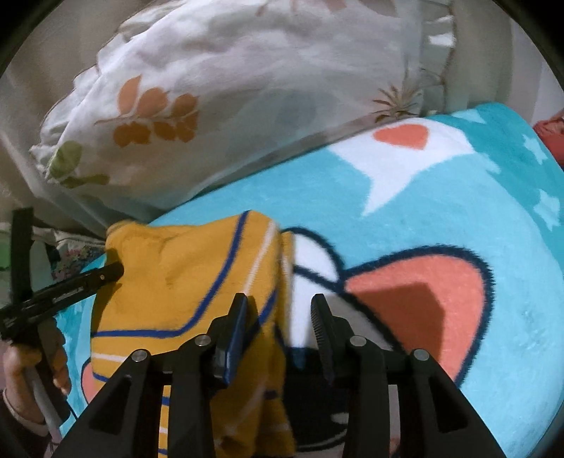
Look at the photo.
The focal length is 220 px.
Operator: What's the depth of the point at <455, 291> in this frame?
[A] 0.10 meters
[B] 0.18 meters
Robot: A
Operator: Need the farther of the point at <100, 192> and the point at <266, 56> from the camera.
[A] the point at <100, 192>
[B] the point at <266, 56>
Robot: A
Operator: Report the depth value at the point at <279, 161>.
[A] 0.20 meters
[B] 0.36 meters
Robot: A
Operator: Work out how far the coral heart at pixel <406, 135> is from the camera's viewpoint.
[A] 0.35 meters
[B] 0.17 meters
[C] 0.04 meters
[D] 0.08 meters
Robot: B
